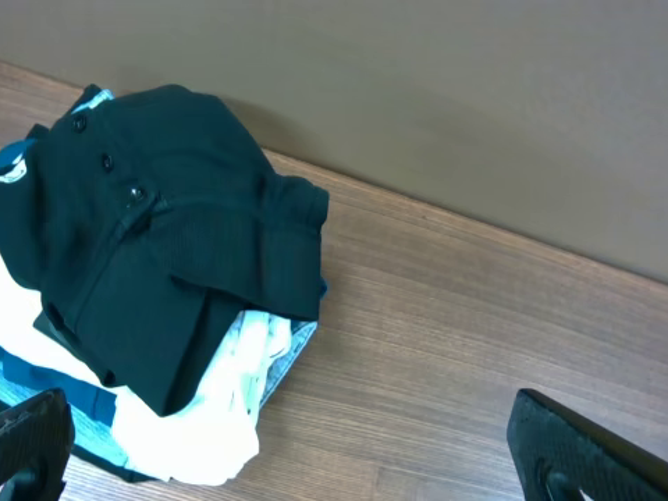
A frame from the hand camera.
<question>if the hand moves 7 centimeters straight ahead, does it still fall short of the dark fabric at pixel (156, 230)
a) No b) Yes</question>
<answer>b</answer>
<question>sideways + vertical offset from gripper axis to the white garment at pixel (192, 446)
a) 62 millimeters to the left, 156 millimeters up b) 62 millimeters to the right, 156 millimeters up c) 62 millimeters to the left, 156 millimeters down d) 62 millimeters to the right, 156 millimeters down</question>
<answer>c</answer>
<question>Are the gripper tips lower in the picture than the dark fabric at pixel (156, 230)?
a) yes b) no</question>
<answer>a</answer>
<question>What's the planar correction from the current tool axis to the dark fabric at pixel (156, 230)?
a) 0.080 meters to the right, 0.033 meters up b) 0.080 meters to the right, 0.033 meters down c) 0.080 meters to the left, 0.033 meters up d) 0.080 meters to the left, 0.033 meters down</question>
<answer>d</answer>
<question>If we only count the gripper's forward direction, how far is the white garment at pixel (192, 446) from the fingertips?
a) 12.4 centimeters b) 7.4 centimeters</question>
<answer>a</answer>
